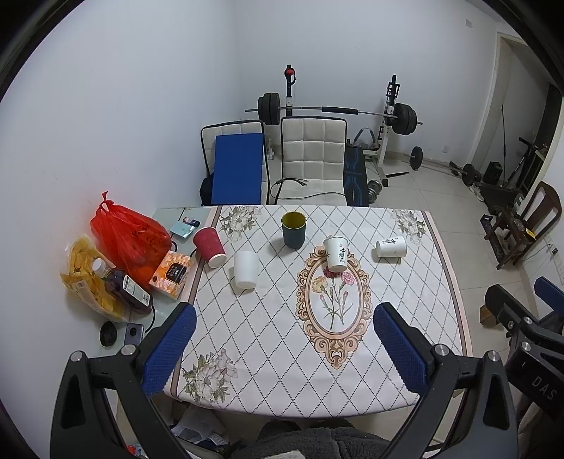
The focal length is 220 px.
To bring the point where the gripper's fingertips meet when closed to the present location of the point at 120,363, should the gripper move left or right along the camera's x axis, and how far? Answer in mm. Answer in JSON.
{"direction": "left", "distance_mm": 63}

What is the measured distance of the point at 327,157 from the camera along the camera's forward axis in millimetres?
1264

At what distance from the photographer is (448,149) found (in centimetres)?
201.5

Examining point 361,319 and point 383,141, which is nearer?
point 361,319

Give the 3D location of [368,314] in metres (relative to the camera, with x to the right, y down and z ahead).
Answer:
(0.229, 0.201, 0.529)

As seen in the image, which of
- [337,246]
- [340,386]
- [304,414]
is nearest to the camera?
[304,414]

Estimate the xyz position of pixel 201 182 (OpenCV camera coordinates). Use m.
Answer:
(-0.518, -0.362, 1.277)

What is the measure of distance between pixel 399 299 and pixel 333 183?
0.96 metres

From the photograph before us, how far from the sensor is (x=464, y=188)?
1.99 metres

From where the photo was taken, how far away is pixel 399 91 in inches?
63.37

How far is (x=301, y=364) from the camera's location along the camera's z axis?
0.46m

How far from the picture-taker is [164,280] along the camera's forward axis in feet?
1.85

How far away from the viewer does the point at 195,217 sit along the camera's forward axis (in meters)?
0.79

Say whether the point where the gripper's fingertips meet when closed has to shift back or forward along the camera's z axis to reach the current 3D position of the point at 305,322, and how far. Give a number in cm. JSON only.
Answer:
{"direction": "forward", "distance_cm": 40.1}

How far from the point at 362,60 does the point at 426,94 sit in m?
0.81

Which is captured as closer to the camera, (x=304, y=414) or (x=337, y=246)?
(x=304, y=414)

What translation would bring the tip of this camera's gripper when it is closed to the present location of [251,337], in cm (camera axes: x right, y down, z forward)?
(-8.1, 21.4, 38.2)

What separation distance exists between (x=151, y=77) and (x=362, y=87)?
190.9 cm

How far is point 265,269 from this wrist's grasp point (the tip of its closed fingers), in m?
0.51

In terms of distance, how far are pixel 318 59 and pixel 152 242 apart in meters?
2.04

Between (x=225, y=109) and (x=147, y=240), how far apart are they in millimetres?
1348

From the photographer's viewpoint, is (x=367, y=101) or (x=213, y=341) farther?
(x=367, y=101)

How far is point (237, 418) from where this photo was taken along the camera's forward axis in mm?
830

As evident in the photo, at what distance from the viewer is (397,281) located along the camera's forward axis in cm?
58.0

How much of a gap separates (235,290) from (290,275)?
0.16 meters

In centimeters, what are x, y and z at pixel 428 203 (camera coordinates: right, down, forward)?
(147.2, -36.7, 182.3)

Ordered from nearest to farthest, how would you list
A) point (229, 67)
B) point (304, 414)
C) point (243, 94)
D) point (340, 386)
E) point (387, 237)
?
point (304, 414) < point (340, 386) < point (387, 237) < point (229, 67) < point (243, 94)
